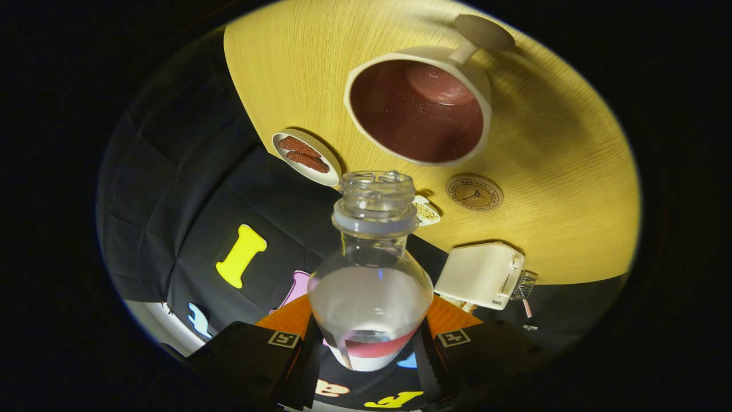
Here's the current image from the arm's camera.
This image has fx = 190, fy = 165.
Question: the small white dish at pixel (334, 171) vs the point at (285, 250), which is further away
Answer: The point at (285, 250)

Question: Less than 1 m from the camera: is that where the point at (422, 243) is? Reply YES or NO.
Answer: YES

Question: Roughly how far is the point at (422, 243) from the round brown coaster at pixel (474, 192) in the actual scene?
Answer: 0.446 m

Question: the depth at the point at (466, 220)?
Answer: 0.362 m

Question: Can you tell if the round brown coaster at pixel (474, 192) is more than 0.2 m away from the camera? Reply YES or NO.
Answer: YES

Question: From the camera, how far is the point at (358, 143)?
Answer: 0.311 m

